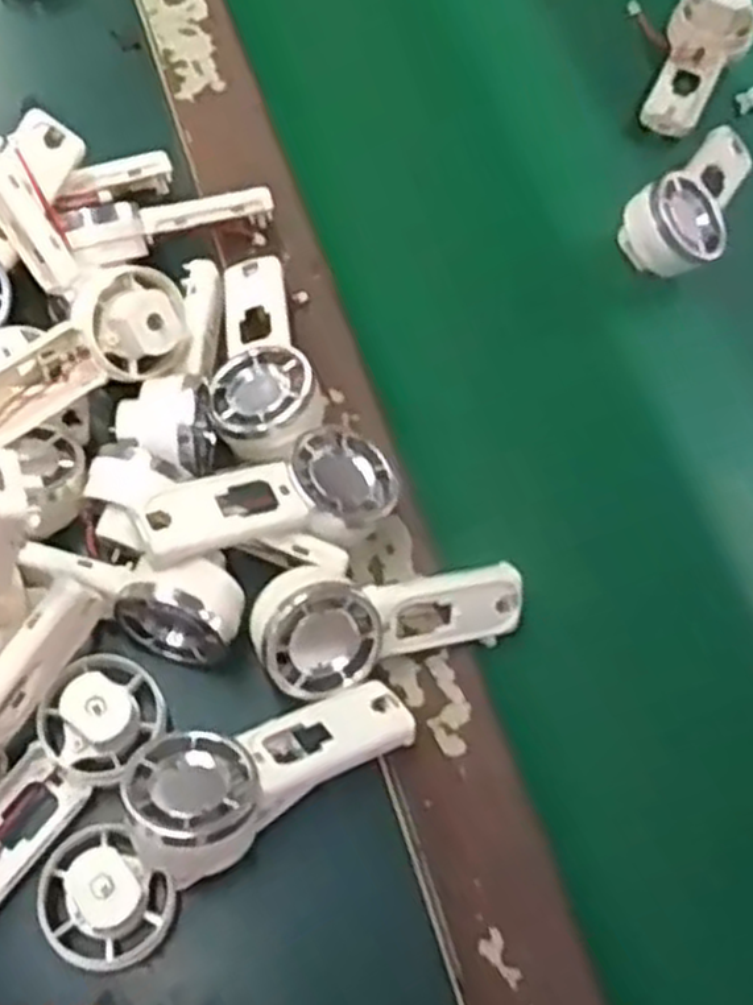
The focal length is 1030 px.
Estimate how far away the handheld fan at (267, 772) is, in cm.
31.5
